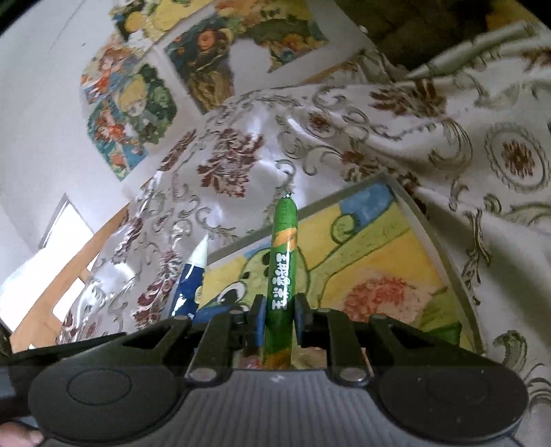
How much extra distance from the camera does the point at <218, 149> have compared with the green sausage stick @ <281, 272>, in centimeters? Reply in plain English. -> Something like 38 cm.
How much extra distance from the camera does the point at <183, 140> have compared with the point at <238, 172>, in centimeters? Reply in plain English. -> Something like 24 cm.
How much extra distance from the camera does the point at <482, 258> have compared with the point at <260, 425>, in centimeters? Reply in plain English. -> Something like 11 cm.
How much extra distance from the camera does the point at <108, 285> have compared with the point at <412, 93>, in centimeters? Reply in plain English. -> Something like 14 cm.
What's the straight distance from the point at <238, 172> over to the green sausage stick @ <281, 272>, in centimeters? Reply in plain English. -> Around 35 cm.
